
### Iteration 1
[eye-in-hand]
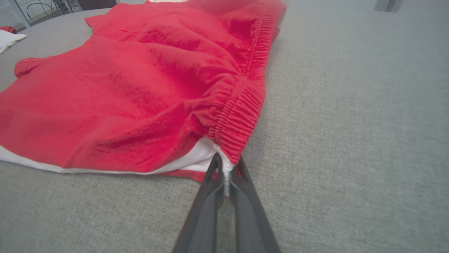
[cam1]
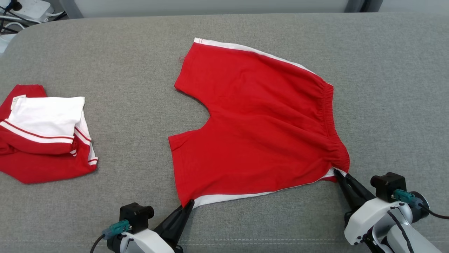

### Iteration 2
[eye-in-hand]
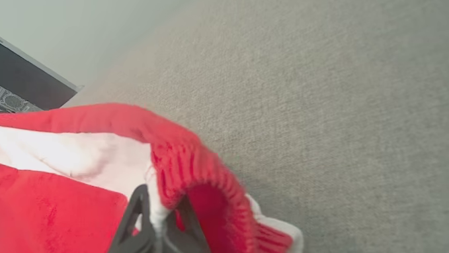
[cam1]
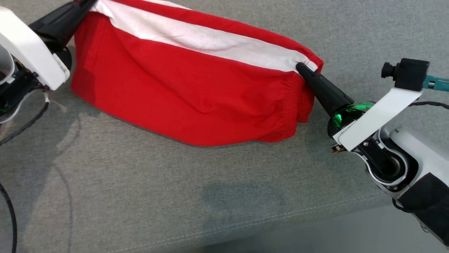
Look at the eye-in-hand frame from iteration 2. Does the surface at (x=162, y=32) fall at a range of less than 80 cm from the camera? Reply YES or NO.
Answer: YES
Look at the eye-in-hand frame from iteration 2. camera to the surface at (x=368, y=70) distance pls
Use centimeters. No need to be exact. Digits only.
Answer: 17
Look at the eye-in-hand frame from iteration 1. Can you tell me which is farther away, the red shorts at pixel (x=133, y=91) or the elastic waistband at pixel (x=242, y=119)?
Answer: red shorts
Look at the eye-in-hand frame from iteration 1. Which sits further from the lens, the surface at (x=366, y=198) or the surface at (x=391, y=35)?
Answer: surface at (x=391, y=35)
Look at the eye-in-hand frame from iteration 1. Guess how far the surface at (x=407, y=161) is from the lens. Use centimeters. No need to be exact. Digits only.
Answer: 11
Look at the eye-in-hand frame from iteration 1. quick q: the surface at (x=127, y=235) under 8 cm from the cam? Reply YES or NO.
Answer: NO
